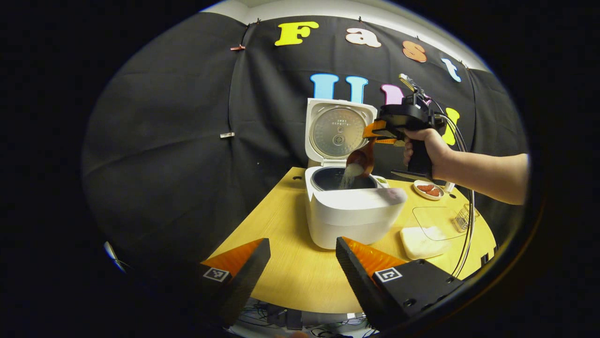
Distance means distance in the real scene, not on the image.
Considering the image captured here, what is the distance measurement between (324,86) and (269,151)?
22.32 inches

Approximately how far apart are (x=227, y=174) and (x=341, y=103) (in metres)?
0.797

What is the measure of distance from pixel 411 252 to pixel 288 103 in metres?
0.959

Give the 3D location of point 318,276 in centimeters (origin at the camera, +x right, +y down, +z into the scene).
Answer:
(4.0, 27.1, 26.6)

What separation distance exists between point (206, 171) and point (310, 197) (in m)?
0.643

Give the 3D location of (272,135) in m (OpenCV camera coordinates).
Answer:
(-0.172, -0.255, 0.884)

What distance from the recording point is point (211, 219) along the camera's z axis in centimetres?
75.6

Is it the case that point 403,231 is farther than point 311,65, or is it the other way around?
point 311,65

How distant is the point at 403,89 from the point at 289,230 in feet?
3.323

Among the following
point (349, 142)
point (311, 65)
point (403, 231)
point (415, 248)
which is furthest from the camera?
point (311, 65)

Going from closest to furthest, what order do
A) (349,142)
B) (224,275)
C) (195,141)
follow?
(224,275) → (349,142) → (195,141)

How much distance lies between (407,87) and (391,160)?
1.802 ft

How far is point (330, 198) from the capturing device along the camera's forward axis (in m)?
0.288

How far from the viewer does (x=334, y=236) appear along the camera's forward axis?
308mm

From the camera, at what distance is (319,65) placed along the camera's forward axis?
2.154 ft

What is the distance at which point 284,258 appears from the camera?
31.5 centimetres

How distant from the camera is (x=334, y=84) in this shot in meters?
0.702

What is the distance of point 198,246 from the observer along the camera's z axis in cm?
62.8

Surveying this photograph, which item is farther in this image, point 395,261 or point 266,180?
point 266,180

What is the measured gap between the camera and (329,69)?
660 mm

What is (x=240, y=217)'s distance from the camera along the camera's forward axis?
1013mm

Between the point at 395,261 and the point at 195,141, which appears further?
the point at 195,141

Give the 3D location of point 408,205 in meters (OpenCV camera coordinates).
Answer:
(0.479, 0.166, 0.526)
